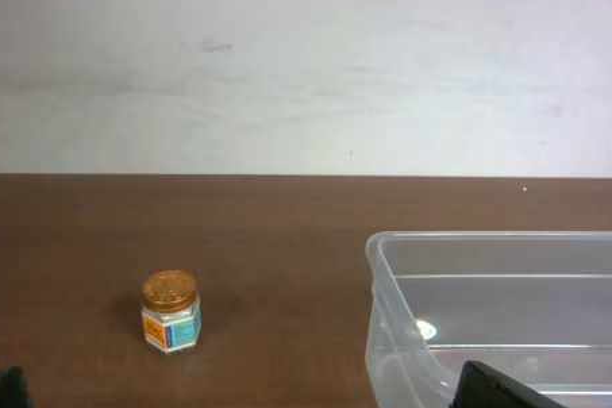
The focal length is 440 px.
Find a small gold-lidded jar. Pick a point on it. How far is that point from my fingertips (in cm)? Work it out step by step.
Where the fingertips would meet: at (243, 387), depth ≈ 9.5 cm
Small gold-lidded jar: at (172, 300), depth ≈ 31.9 cm
Forward = object depth - fingertip depth = 31.9 - 9.5 = 22.4 cm
Right of the fingertips ≈ -5.4 cm
Down from the fingertips ≈ 1.6 cm
Distance = √(forward² + right² + down²) = √(22.4² + (-5.4)² + 1.6²) = 23.1 cm
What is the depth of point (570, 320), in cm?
32.2
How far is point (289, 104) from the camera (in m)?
0.592
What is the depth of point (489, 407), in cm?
8.2
